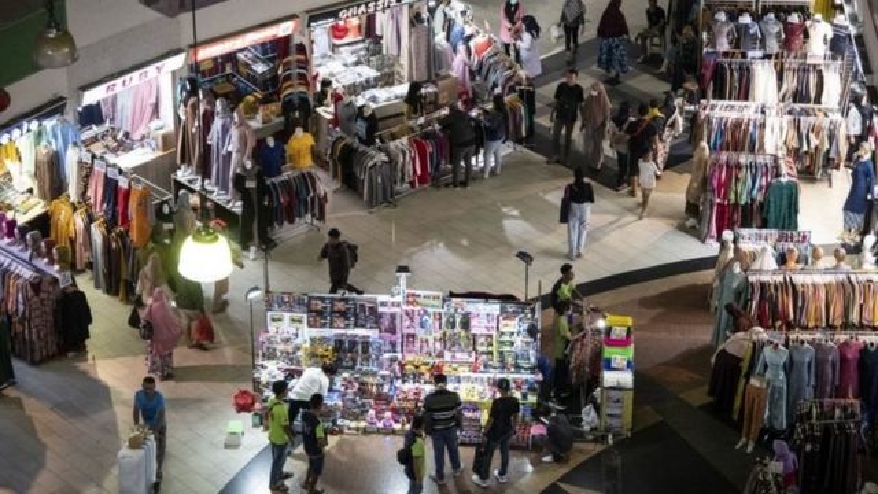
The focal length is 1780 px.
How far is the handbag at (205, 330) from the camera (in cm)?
2256.2
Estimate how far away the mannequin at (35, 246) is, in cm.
2248.4
